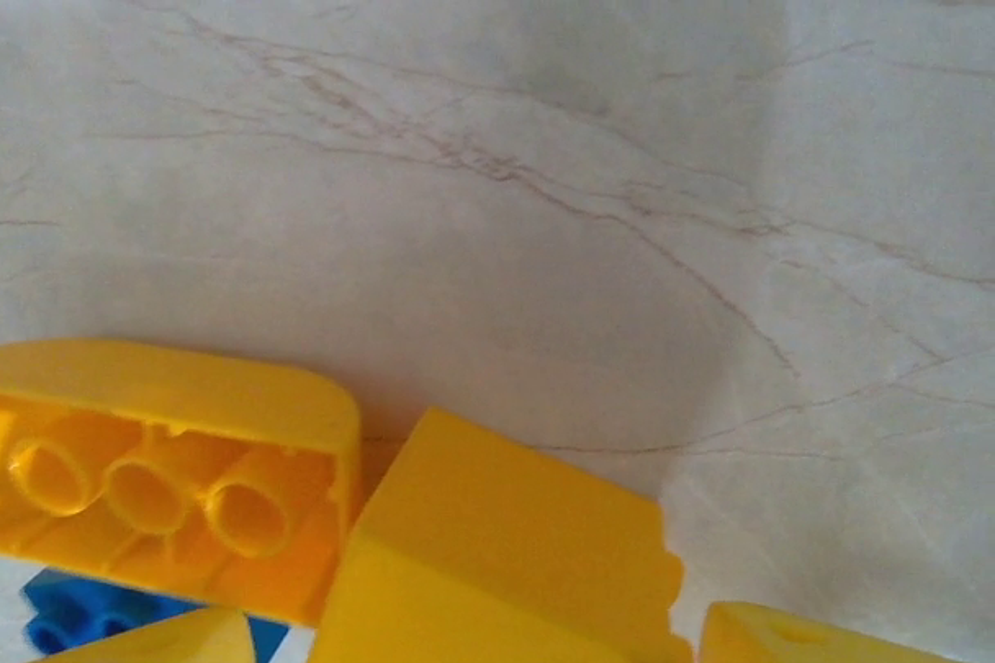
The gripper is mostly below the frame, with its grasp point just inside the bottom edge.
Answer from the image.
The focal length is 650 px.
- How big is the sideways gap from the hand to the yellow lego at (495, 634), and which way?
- right by 0.2 cm
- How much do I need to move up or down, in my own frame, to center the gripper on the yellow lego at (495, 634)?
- up by 1.6 cm
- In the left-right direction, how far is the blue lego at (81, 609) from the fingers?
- left by 6.7 cm
